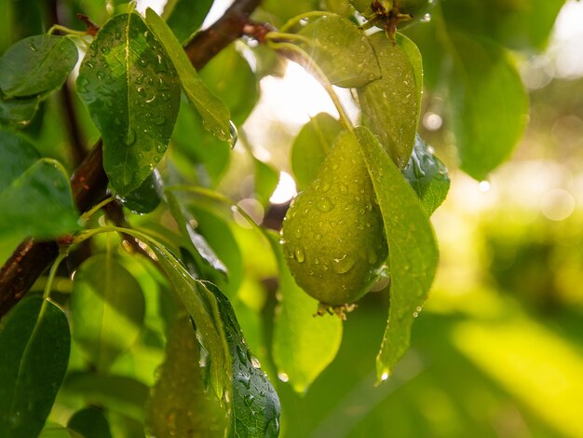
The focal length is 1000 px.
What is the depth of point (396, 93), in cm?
31.4
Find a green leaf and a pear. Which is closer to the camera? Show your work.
Green leaf: at (401, 250), depth ≈ 28.2 cm
Pear: at (336, 228), depth ≈ 31.8 cm
Comparison: 28.2 < 31.8
Closer to the camera: green leaf
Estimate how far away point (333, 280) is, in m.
0.323
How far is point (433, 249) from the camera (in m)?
0.273
